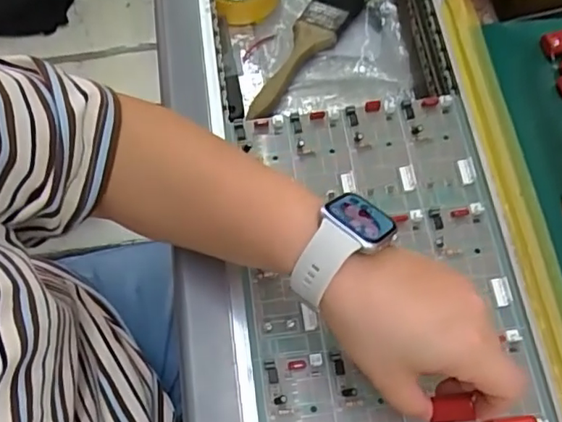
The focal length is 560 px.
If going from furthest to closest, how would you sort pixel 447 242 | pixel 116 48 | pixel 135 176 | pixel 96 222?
1. pixel 116 48
2. pixel 96 222
3. pixel 447 242
4. pixel 135 176

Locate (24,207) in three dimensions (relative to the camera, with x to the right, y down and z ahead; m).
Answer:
(-0.151, -0.001, 0.321)

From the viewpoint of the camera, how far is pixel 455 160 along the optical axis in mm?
439

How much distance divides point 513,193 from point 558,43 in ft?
0.469

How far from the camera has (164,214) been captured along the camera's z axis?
35.4 centimetres

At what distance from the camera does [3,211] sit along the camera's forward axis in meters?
0.316

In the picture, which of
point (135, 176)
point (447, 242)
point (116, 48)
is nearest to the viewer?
point (135, 176)

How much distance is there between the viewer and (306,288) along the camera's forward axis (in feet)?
0.958

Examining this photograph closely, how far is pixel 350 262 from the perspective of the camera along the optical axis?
28.4 cm

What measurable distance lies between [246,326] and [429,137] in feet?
0.674

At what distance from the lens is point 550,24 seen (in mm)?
490

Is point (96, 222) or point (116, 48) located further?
point (116, 48)

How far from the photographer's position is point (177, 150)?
334 millimetres

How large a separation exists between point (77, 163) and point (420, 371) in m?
0.235

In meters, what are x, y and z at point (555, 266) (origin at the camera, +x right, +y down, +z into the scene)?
(0.187, 0.040, 0.391)

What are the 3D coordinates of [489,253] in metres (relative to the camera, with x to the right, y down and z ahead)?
(0.148, 0.032, 0.407)

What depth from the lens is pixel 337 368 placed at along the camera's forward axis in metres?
0.365

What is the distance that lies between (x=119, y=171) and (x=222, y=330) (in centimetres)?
12.4

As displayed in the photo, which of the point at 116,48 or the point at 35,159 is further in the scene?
the point at 116,48

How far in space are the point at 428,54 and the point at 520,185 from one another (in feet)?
0.515

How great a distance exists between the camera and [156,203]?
0.351 m

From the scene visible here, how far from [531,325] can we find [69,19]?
0.693 meters
